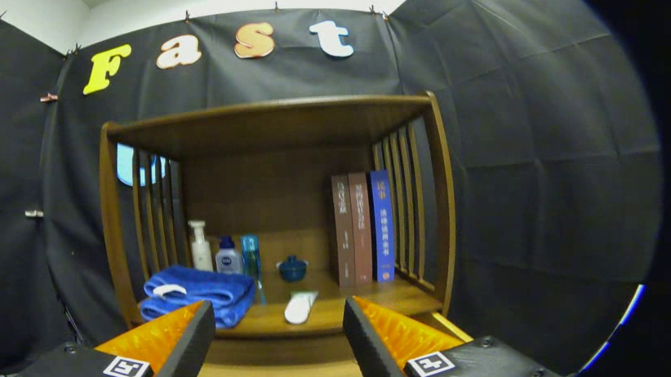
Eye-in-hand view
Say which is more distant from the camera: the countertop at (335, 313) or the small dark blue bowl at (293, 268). small dark blue bowl
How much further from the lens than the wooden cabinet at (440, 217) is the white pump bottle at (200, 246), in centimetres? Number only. 12.2
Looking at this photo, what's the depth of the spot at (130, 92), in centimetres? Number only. 90.7
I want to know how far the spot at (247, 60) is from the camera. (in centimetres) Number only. 104.3
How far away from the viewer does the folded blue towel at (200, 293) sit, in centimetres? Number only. 35.7
